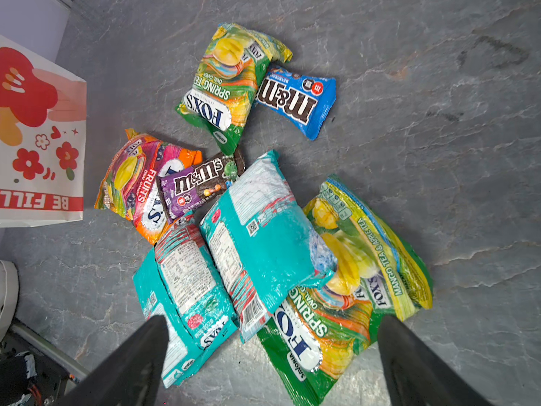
For an arm entering from the left edge of the camera's view, which of the teal-white pack seen at column 272, row 255 or the purple candy pack seen at column 188, row 187 is first in line?
1) the purple candy pack 2) the teal-white pack
1
In 'the purple candy pack seen at column 188, row 187 is ___ the camera than the teal-white pack seen at column 272, row 255', which phrase, closer to or farther from, would make the sentence wrong?
1) closer to 2) farther from
1
If they were exactly equal in size, which would fill more of the frame: the purple candy pack seen at column 188, row 187 or the teal-white pack seen at column 272, row 255?
1) the teal-white pack 2) the purple candy pack
1
Which direction, as seen by the camera, would carry the purple candy pack seen at column 188, row 187 away from the teal-white pack seen at column 272, row 255 rather than toward it: right or left?
1) right 2) left
2
